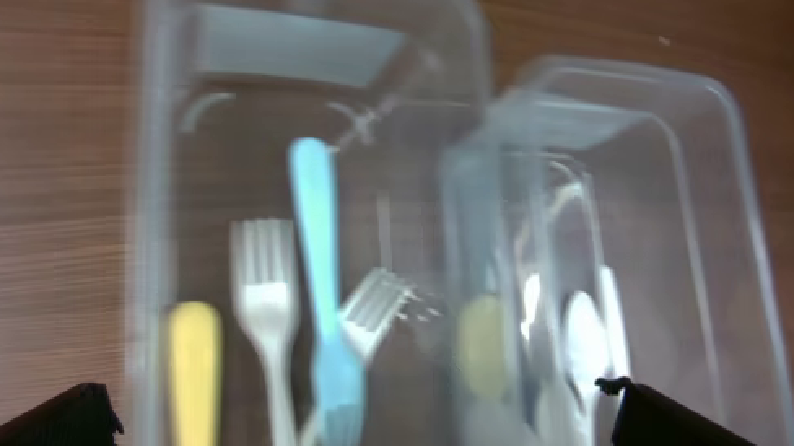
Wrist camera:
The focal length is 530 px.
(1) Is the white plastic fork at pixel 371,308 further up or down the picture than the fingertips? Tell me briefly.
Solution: The white plastic fork at pixel 371,308 is further up in the picture.
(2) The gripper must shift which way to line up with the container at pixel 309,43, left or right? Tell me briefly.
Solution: Hmm, left.
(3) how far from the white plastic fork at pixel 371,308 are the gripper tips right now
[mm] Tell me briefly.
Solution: 190 mm away.
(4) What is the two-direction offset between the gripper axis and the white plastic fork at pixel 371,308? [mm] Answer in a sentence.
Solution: The gripper should go 3 mm right and 95 mm down.
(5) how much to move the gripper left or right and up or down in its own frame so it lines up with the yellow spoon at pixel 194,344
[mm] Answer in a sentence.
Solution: The in-plane displacement from the gripper axis to the yellow spoon at pixel 194,344 amounts to 79 mm left and 84 mm down.
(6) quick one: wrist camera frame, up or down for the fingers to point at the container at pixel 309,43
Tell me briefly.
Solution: Should be up.
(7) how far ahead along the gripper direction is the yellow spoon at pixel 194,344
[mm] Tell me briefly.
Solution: Around 122 mm to go.
